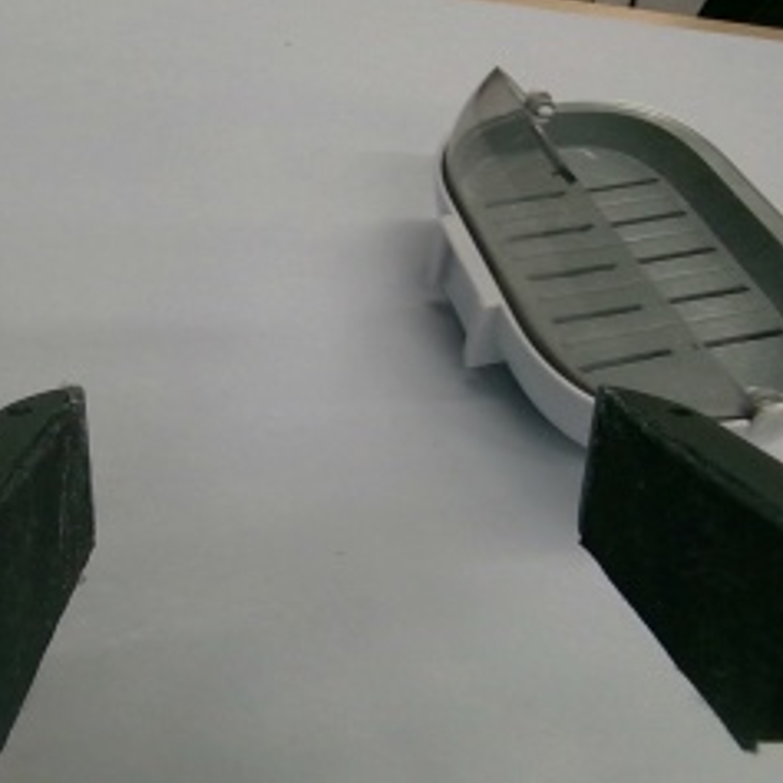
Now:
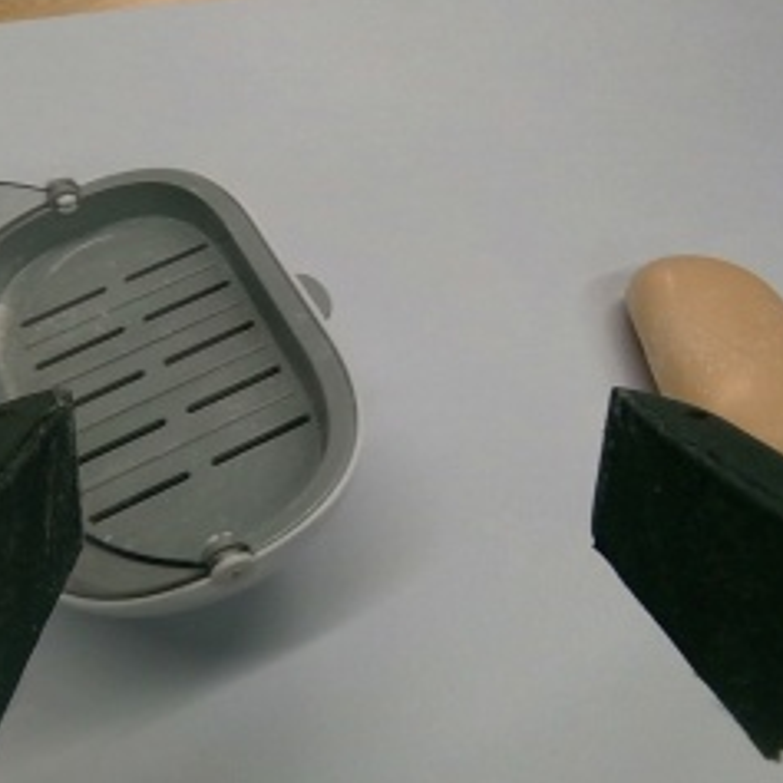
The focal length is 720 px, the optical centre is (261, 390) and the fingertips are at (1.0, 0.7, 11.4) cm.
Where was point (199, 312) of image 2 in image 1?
[662, 230]
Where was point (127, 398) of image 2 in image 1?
[602, 281]
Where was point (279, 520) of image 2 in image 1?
out of view
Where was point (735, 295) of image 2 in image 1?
out of view
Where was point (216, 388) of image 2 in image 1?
[688, 291]
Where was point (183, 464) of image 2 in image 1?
[665, 342]
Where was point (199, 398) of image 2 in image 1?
[672, 295]
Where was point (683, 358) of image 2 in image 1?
out of view
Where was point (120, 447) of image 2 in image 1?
[602, 317]
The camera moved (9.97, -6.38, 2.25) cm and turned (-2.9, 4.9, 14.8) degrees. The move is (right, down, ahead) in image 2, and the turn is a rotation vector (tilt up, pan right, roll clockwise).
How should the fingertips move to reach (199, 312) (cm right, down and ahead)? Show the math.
Match in image 1: (662, 230)
Lens distortion: small
Without the rotation = (662, 230) rotated by (2.9, -4.9, -14.8) degrees = (534, 111)
Disparity in x = 534 - 199 = 335 px
Pixels from centre = 534 - 261 = 273 px
Depth = (focal length * move right - pixels from centre * move ahead) / disparity = (720 * 9.97 - 273 * 2.25) / 335 = (7178.4 - 614.25) / 335 = 6564.15 / 335 = 19.6 cm
Right of the camera = (x - centre x) * depth / focal length = (199 - 261) * 19.6 / 720 = -1.7 cm
Down from the camera = (y - centre y) * depth / focal length = (312 - 390) * 19.6 / 720 = -2.1 cm
Offset = (right, down, depth) - fingertips = (-1.7, -2.1, 19.6) - (1.0, 0.7, 11.4) = (-2.7, -2.8, 8.2) cm
Would closing now pinch that exact spot? no
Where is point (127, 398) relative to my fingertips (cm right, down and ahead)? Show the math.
Match in image 1: (602, 281)
Lens distortion: small
Without the rotation = (602, 281) rotated by (2.9, -4.9, -14.8) degrees = (491, 174)
Disparity in x = 491 - 127 = 364 px
Pixels from centre = 491 - 261 = 230 px
Depth = (focal length * move right - pixels from centre * move ahead) / disparity = (720 * 9.97 - 230 * 2.25) / 364 = (7178.4 - 517.5) / 364 = 6660.9 / 364 = 18.3 cm
Right of the camera = (x - centre x) * depth / focal length = (127 - 261) * 18.3 / 720 = -3.4 cm
Down from the camera = (y - centre y) * depth / focal length = (398 - 390) * 18.3 / 720 = 0.2 cm
Offset = (right, down, depth) - fingertips = (-3.4, 0.2, 18.3) - (1.0, 0.7, 11.4) = (-4.4, -0.5, 6.9) cm
Would closing now pinch that exact spot? no
